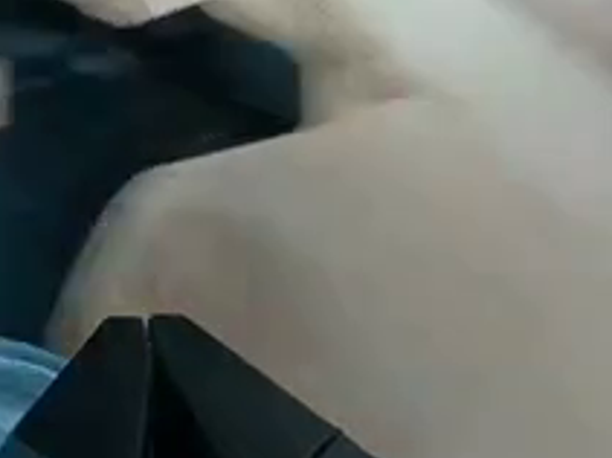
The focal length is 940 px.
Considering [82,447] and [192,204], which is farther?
[192,204]

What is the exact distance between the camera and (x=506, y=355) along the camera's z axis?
8.22 inches

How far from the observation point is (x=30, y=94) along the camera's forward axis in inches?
7.36

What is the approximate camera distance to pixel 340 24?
0.974 ft

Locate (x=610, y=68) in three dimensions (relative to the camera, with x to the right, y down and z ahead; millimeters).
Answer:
(77, -43, 274)

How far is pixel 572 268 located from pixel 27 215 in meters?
0.121

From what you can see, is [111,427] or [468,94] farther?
[468,94]

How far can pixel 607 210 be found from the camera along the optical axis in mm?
236

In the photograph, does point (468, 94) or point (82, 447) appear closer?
point (82, 447)

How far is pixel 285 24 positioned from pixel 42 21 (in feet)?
0.433

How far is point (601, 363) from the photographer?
207mm

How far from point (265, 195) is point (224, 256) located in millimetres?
23

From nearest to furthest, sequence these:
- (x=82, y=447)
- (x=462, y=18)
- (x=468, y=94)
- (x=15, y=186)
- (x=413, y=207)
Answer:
(x=82, y=447), (x=15, y=186), (x=413, y=207), (x=468, y=94), (x=462, y=18)

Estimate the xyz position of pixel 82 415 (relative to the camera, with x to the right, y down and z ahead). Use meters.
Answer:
(-0.018, 0.015, 0.076)

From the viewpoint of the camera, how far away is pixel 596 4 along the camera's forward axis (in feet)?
0.968

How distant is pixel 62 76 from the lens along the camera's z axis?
7.25 inches

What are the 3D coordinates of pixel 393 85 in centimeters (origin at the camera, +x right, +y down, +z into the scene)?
(2.2, -4.0, 27.3)

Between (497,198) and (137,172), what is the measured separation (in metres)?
0.099

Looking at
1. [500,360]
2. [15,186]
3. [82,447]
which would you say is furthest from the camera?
[500,360]

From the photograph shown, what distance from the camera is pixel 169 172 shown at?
253 mm

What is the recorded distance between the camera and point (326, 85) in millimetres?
275

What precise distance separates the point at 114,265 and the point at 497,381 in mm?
90
